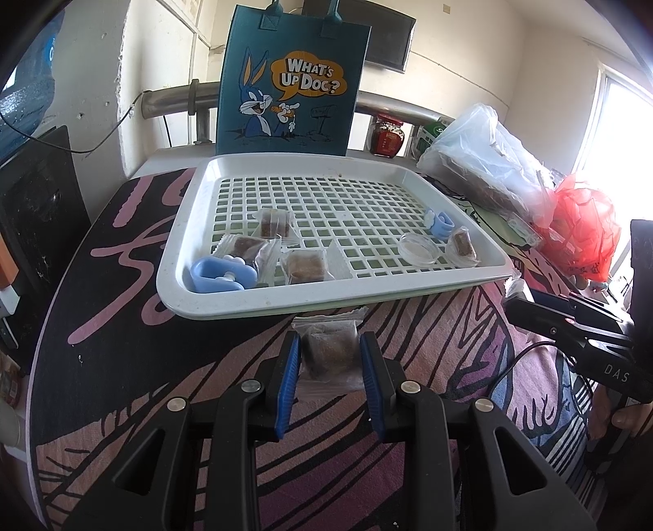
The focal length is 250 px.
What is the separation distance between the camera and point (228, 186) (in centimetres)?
26.9

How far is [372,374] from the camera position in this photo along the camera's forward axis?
0.087 metres

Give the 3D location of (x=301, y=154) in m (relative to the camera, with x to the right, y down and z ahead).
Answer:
(-0.035, -0.163, 0.314)

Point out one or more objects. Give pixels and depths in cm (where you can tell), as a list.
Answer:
- brown cake (327, 362): 11.1 cm
- small blue holder (439, 223): 25.2 cm
- teal cartoon tote bag (290, 82): 34.7 cm
- clear round dish (418, 249)
- red bag (580, 225)
- blue clip (220, 274): 15.0 cm

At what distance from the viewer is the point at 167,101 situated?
0.332 meters

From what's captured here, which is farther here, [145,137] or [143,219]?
[145,137]

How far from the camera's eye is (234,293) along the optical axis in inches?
4.98

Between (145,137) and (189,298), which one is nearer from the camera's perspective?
(189,298)

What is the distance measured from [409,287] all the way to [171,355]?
0.510 feet

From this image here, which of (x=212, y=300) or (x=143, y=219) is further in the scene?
(x=143, y=219)

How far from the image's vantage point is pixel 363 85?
4.265 ft

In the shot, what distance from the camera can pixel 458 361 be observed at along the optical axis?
16.0 centimetres

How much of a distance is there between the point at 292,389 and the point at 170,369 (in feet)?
0.280

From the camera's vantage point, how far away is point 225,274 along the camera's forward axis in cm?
14.9

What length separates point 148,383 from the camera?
0.109 meters

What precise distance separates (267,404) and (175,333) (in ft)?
0.335

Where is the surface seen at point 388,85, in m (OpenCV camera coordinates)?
(0.414, -1.289, 1.323)

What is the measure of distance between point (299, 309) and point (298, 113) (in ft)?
1.335
